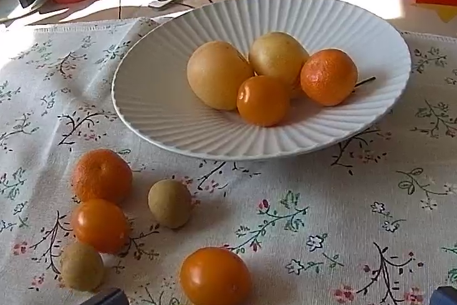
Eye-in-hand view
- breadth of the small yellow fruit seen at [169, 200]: 0.025 meters
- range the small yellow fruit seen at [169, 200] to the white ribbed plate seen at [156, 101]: 0.086 meters
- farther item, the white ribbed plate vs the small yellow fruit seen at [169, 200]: The white ribbed plate
